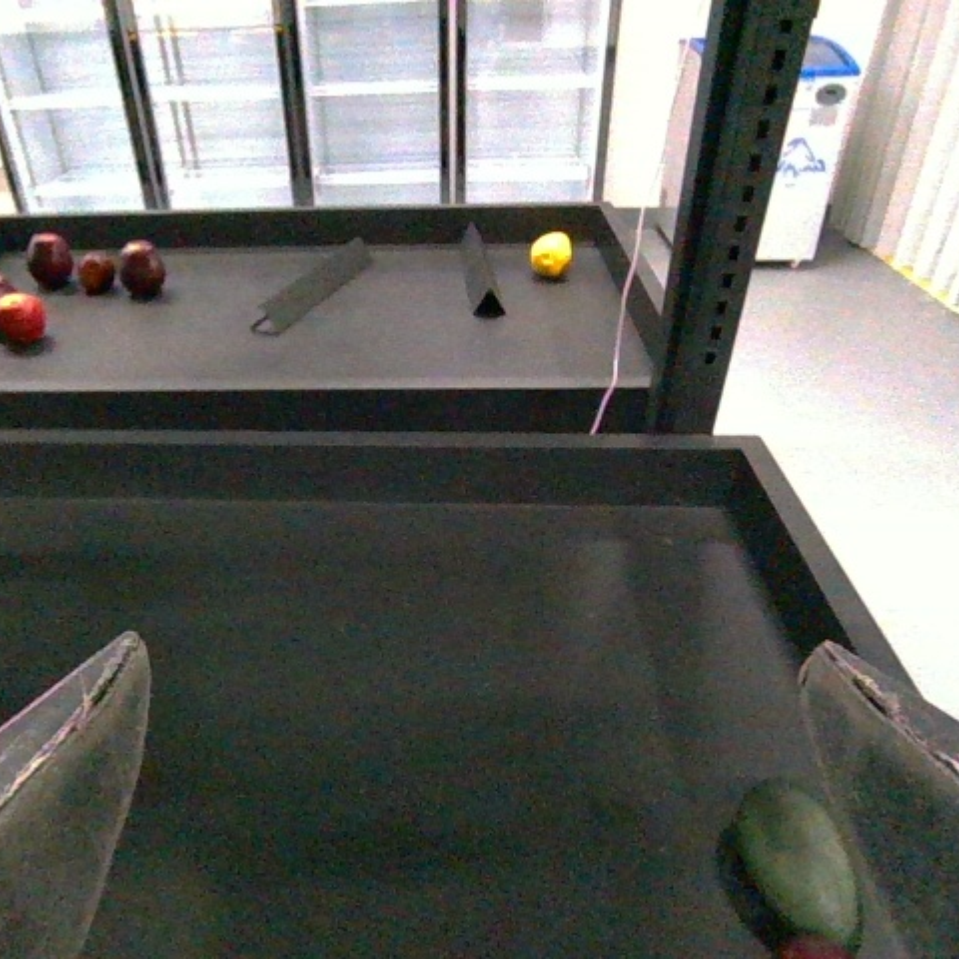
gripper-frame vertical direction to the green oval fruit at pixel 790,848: down
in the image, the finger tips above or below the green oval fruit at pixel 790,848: above
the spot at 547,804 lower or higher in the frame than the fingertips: lower
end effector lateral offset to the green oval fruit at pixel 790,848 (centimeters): 20.4 to the right
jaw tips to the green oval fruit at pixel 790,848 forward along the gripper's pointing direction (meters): 0.207
